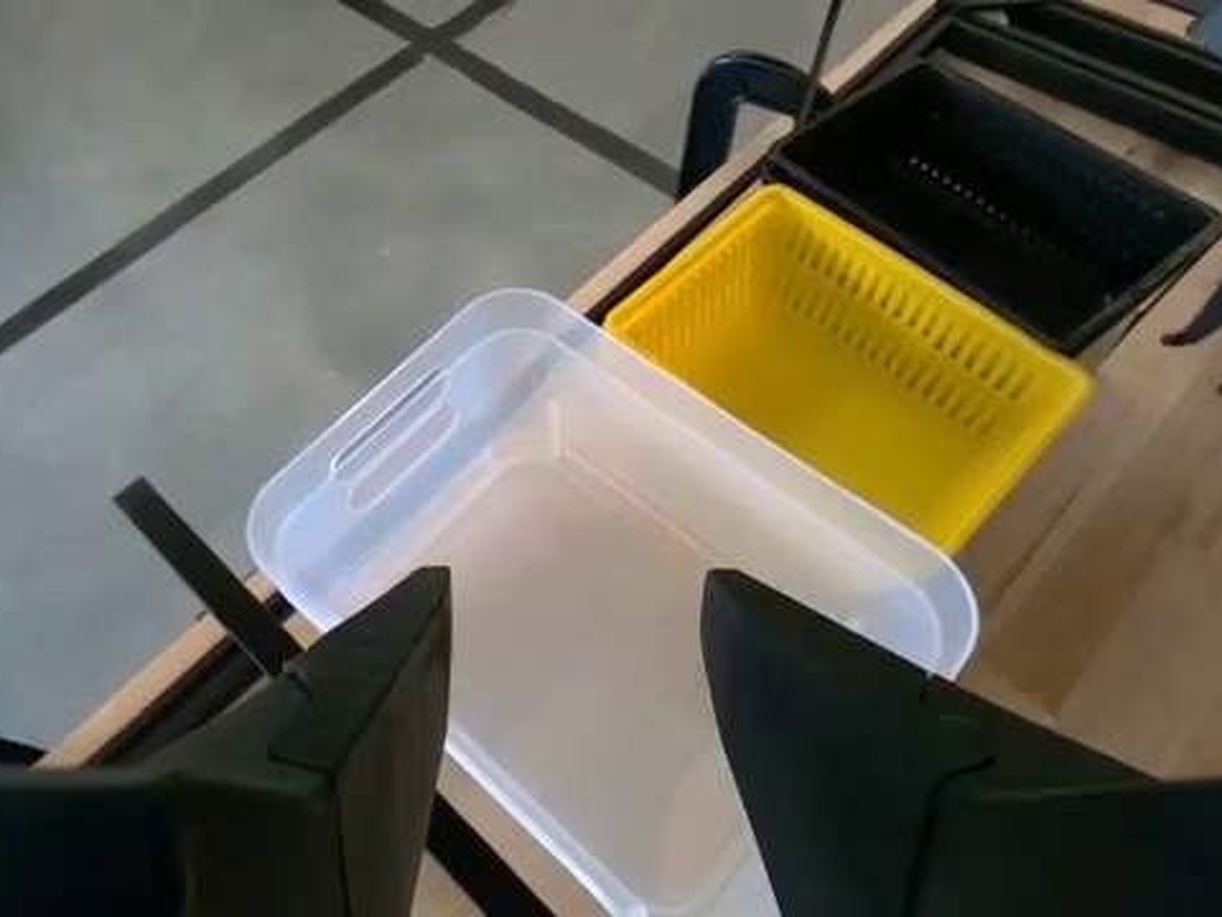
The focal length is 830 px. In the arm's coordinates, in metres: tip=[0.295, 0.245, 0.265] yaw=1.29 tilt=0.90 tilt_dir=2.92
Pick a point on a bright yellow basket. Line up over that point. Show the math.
Bright yellow basket: pixel (859, 383)
Spot straight below the gripper: (596, 845)
Offset right in the image: about 0.138 m
Offset up in the image: about 0.205 m
Image right, in the arm's axes = (cos(yaw), sin(yaw)) = (cos(1.29), sin(1.29)) = (0.277, 0.961)
Image up, in the arm's axes = (-sin(yaw), cos(yaw)) = (-0.961, 0.277)
Move = offset right * image right + offset up * image up = 0.138 * (0.277, 0.961) + 0.205 * (-0.961, 0.277) = (-0.159, 0.189) m
Target = tip + move = (0.295, 0.245) + (-0.159, 0.189) = (0.136, 0.434) m
Length of the move = sqrt((-0.159)^2 + 0.189^2) = 0.247 m
Lined up before moving (within 0.02 m)? 0.247 >= 0.02, so no
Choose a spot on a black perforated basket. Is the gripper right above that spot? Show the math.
Black perforated basket: pixel (1022, 189)
Spot straight below the gripper: (596, 845)
Offset right in the image: about 0.240 m
Offset up in the image: about 0.309 m
Image right, in the arm's axes = (cos(yaw), sin(yaw)) = (cos(1.29), sin(1.29)) = (0.277, 0.961)
Image up, in the arm's axes = (-sin(yaw), cos(yaw)) = (-0.961, 0.277)
Move = offset right * image right + offset up * image up = 0.240 * (0.277, 0.961) + 0.309 * (-0.961, 0.277) = (-0.230, 0.316) m
Target = tip + move = (0.295, 0.245) + (-0.230, 0.316) = (0.065, 0.561) m
Length of the move = sqrt((-0.230)^2 + 0.316^2) = 0.391 m
Lined up (within 0.02 m)? 0.391 >= 0.02, so no
